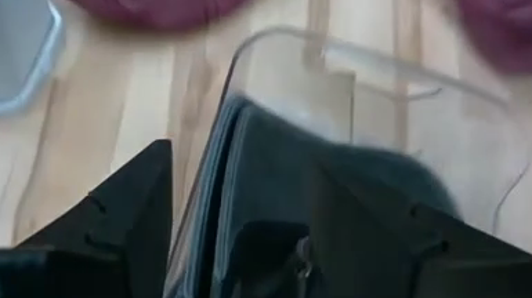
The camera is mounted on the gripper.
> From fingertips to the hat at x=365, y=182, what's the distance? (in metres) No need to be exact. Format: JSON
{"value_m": 0.03}
